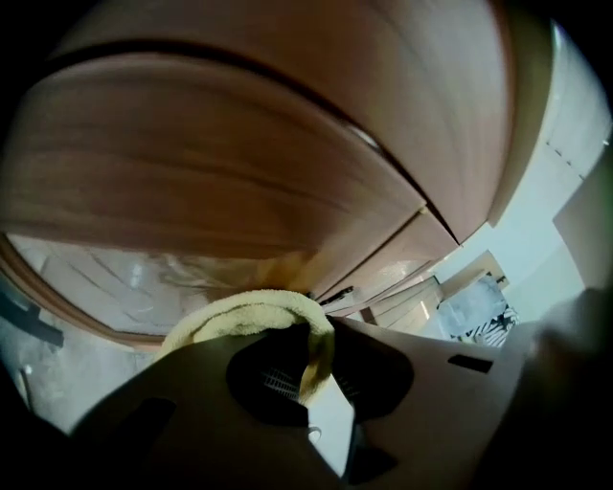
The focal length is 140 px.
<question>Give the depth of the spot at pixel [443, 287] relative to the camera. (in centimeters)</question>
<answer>around 167.5 cm</answer>
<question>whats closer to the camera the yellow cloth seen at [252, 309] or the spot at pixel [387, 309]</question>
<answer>the yellow cloth seen at [252, 309]</answer>
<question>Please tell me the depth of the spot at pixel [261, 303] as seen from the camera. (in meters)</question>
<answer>around 0.082 m</answer>
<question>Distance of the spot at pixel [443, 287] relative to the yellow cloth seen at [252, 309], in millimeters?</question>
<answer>around 2649 mm</answer>
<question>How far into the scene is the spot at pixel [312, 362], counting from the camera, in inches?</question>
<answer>around 3.2 in</answer>
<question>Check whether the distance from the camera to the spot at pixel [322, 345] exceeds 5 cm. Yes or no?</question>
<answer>yes</answer>
